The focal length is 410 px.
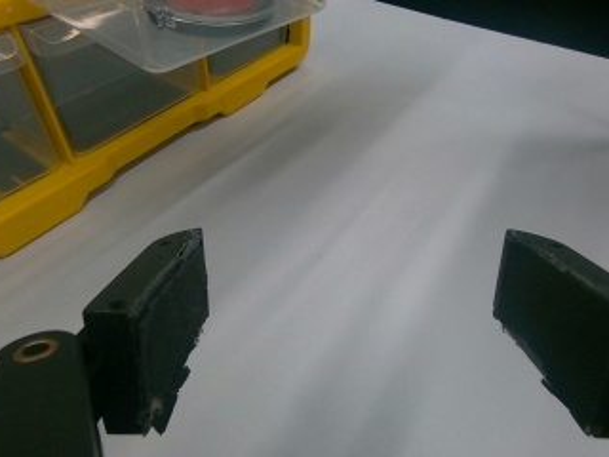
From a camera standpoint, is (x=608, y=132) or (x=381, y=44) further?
(x=381, y=44)

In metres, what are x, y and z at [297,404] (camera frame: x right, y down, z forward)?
(-0.003, 0.082, 0.192)

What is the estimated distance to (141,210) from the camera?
0.27 meters

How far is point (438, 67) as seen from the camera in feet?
1.45

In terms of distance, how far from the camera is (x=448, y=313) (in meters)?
0.23

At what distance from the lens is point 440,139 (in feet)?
1.14

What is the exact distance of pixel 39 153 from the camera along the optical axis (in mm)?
246

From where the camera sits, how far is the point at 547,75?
44.3 centimetres

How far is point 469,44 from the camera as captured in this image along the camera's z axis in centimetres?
48.9

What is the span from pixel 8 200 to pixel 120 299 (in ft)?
0.73

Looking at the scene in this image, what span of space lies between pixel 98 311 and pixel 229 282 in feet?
0.56

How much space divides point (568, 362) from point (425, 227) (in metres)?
0.20

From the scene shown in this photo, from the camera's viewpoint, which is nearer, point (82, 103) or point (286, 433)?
point (286, 433)

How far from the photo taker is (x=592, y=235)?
10.94 inches

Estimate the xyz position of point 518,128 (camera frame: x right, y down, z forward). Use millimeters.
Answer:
(194, -91, 368)

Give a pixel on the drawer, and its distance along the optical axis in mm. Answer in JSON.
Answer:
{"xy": [189, 39], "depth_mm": 173}

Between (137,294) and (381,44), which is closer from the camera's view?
(137,294)

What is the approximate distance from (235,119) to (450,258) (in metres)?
0.21
